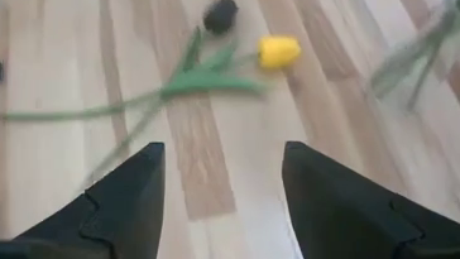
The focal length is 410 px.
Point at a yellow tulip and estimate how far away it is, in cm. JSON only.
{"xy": [278, 51], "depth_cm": 43.1}
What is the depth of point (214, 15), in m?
0.455
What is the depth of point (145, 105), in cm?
43.0
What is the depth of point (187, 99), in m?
0.434
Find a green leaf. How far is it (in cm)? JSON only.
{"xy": [216, 63], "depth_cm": 44.6}
